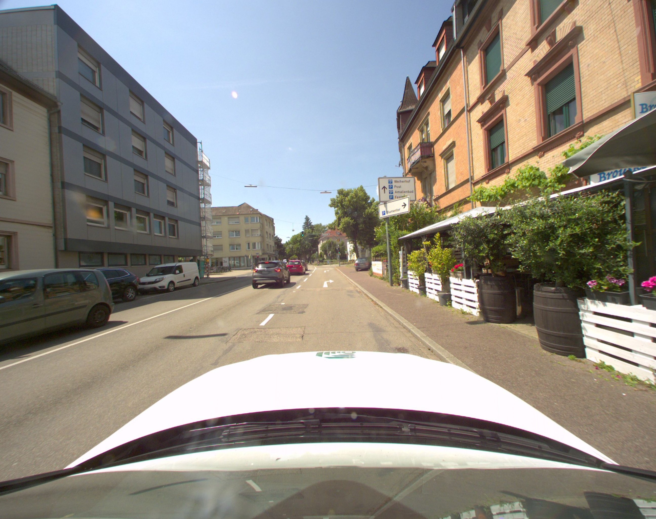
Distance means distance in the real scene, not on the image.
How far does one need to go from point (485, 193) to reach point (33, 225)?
19.9m

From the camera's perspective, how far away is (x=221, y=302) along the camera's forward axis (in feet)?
31.3

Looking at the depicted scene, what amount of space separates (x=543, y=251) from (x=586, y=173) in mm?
1302

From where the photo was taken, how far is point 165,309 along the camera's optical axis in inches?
336

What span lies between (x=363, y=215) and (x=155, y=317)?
103 feet

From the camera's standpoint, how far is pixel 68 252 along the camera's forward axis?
12.7 m

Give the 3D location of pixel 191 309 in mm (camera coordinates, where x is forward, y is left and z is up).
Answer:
(8433, 4848, -1744)

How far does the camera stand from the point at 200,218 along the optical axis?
1027 inches

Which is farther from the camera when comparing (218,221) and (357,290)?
(218,221)

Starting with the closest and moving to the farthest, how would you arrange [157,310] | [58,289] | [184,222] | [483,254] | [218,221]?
[483,254] < [58,289] < [157,310] < [184,222] < [218,221]

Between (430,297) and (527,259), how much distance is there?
4644 millimetres

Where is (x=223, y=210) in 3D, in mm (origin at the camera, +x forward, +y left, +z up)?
(58739, 26045, 11201)

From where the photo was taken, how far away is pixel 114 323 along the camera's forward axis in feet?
22.6

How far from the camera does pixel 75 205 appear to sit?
12744mm

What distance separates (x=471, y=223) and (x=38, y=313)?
9069 millimetres

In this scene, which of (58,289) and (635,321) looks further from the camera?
(58,289)

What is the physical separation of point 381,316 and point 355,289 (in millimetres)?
6011

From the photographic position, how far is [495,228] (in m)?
4.71

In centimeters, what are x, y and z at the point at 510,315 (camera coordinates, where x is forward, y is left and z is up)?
(486, -352, -112)

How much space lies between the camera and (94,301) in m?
6.37

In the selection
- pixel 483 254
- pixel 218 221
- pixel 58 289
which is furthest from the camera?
pixel 218 221

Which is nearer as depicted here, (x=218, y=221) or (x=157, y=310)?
(x=157, y=310)

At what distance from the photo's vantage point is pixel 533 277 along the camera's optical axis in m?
3.64
